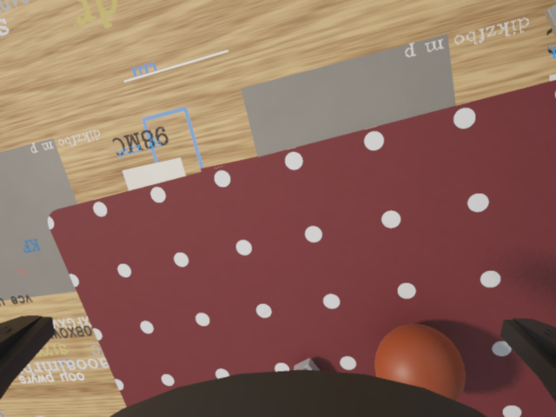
> How far am I from the ball located at (421, 360), measured at the fingertips? (in cm) Roughly is fine.
about 12 cm
> Robot self-check: advance 7 cm in gripper direction; still short of pixel (469, 208)?
yes
> To line the hand up with pixel (241, 182), how far left or right, and how far up or down? (in cm) Roughly is fine.
left by 2 cm / up by 0 cm
